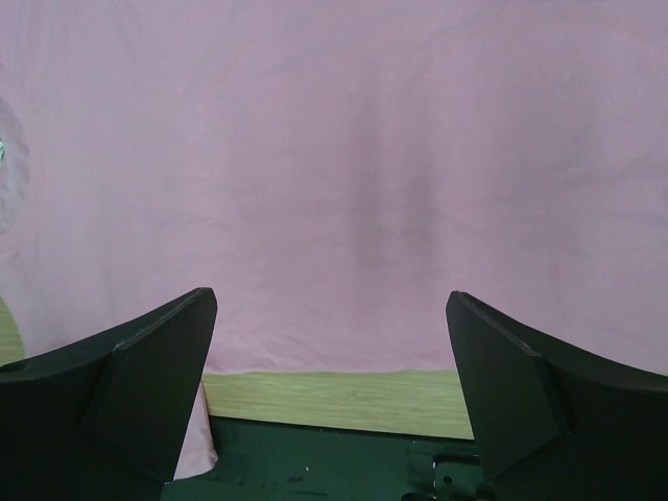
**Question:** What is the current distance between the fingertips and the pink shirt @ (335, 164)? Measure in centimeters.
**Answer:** 18.1 centimeters

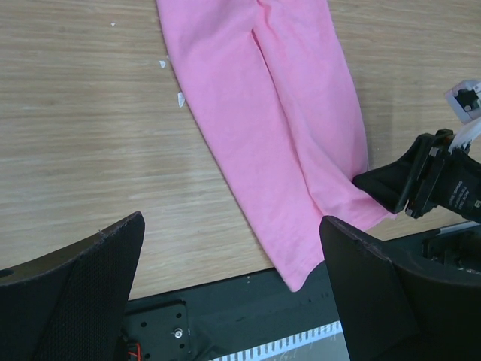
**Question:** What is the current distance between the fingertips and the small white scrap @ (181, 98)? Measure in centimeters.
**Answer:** 22.3 centimeters

